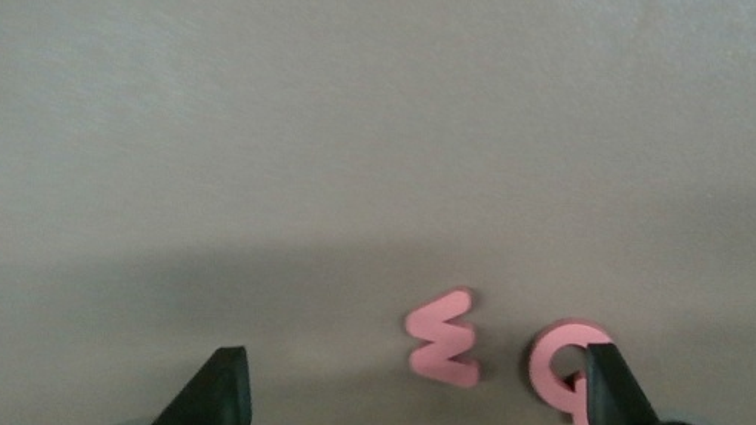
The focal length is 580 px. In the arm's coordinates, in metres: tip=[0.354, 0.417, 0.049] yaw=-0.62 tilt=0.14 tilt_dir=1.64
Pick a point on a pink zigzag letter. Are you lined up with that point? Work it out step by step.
Pink zigzag letter: pixel (448, 338)
Spot straight below the gripper: (438, 304)
Offset right in the image ≈ 0.004 m
Offset up in the image ≈ -0.013 m
Image right, in the arm's axes = (cos(yaw), sin(yaw)) = (cos(-0.62), sin(-0.62)) = (0.814, -0.581)
Image up, in the arm's axes = (-sin(yaw), cos(yaw)) = (0.581, 0.814)
Move = offset right × image right + offset up × image up = 0.004 × (0.814, -0.581) + (-0.013) × (0.581, 0.814) = (-0.004, -0.013) m
Target = tip + move = (0.354, 0.417) + (-0.004, -0.013) = (0.350, 0.404) m
Length of the move = √((-0.004)² + (-0.013)²) = 0.014 m
Lined up (within 0.02 m)? 0.014 < 0.02, so yes
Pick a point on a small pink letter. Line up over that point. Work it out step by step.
Small pink letter: pixel (564, 394)
Spot straight below the gripper: (438, 304)
Offset right in the image ≈ 0.046 m
Offset up in the image ≈ -0.033 m
Image right, in the arm's axes = (cos(yaw), sin(yaw)) = (cos(-0.62), sin(-0.62)) = (0.814, -0.581)
Image up, in the arm's axes = (-sin(yaw), cos(yaw)) = (0.581, 0.814)
Move = offset right × image right + offset up × image up = 0.046 × (0.814, -0.581) + (-0.033) × (0.581, 0.814) = (0.018, -0.054) m
Target = tip + move = (0.354, 0.417) + (0.018, -0.054) = (0.372, 0.363) m
Length of the move = √(0.018² + (-0.054)²) = 0.057 m
Lined up to begin with (within 0.02 m)? 0.057 ≥ 0.02, so no
